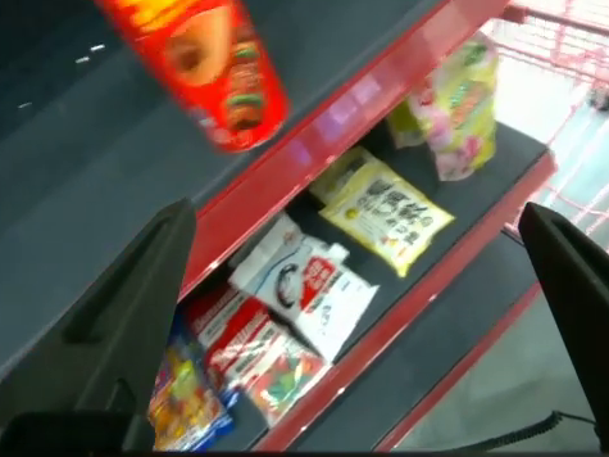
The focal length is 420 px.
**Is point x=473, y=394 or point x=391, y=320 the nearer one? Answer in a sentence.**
Pretty sure it's point x=391, y=320.

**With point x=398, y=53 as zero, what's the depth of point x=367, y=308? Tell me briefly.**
Close to 0.331 m.

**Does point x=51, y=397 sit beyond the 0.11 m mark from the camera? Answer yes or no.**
no

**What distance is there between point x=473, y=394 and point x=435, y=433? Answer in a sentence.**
It comes to 0.130 m.

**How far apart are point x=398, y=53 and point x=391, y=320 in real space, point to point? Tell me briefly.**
Close to 0.433 m.

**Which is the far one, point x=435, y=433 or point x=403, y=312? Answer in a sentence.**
Point x=435, y=433 is more distant.

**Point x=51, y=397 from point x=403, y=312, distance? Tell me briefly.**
Roughly 0.631 m in a straight line.

